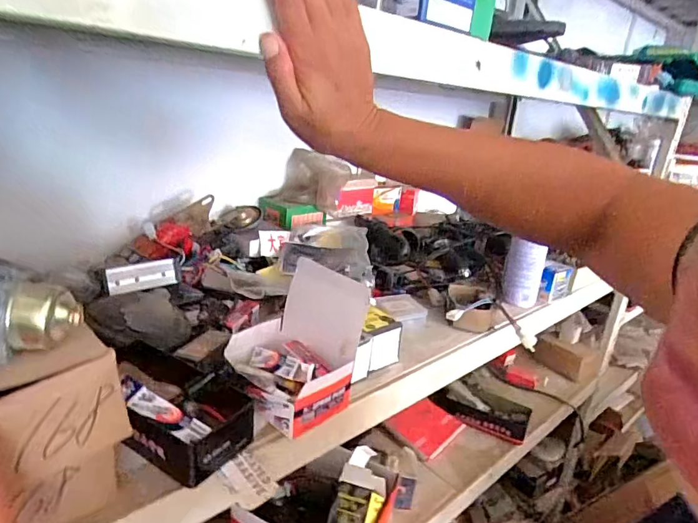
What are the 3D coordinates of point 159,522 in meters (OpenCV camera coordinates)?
(-0.165, 0.227, 0.406)

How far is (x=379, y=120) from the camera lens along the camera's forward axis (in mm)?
396

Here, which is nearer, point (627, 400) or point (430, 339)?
point (430, 339)

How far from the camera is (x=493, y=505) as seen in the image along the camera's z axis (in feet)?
4.508

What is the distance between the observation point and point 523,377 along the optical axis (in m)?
1.293

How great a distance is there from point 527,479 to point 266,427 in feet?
3.966

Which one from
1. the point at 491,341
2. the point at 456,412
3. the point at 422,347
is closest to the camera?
the point at 422,347

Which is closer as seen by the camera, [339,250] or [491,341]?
[491,341]

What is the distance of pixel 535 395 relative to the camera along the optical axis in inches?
49.59

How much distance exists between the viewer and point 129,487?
40.9 centimetres

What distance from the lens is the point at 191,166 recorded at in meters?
0.949

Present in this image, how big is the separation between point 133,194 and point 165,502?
2.439 feet

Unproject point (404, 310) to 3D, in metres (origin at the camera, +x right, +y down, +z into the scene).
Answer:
(0.092, 0.080, 0.765)

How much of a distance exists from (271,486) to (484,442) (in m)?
0.747

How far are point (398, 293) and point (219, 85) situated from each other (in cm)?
45.4

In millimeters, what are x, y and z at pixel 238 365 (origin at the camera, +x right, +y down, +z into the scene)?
(-132, 123, 554)

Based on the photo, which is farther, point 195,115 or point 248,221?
point 248,221

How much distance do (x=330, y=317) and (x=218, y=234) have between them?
38.6cm

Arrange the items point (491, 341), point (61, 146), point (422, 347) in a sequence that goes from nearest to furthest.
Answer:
point (422, 347) < point (491, 341) < point (61, 146)

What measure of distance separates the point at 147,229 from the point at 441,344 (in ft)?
1.754

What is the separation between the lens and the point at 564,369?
4.440 feet

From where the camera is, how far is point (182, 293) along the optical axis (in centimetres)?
72.7

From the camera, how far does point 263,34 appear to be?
0.335 meters
